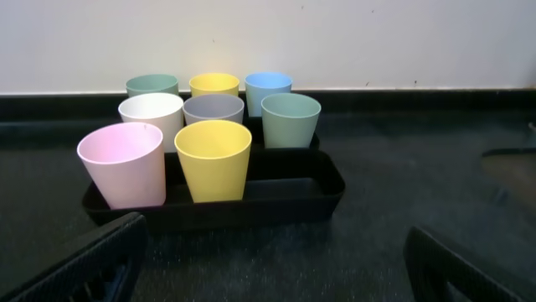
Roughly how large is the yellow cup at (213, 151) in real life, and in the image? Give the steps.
Physical span ≈ 8.5 cm
Edge pixels: (213, 120), (213, 200)
Span in the image = 200 - 120 = 80 px
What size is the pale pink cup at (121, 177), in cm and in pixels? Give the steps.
Physical span ≈ 8.5 cm
Edge pixels: (119, 124), (123, 207)
Span in the image = √((123 - 119)² + (207 - 124)²) = 83 px
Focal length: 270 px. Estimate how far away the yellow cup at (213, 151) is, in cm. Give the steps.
Depth = focal length · physical span / span in the image = 270 · 8.5 / 80 = 28.7 cm
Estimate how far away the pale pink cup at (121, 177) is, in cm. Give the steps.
Depth = focal length · physical span / span in the image = 270 · 8.5 / 83 = 27.7 cm
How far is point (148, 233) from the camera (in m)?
0.273
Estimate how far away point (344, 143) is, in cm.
44.0
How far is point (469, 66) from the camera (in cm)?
52.7
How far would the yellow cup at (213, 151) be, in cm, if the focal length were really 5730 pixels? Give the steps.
Depth = focal length · physical span / span in the image = 5730 · 8.5 / 80 = 608.8 cm
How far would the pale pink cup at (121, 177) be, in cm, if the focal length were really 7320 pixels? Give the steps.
Depth = focal length · physical span / span in the image = 7320 · 8.5 / 83 = 749.6 cm
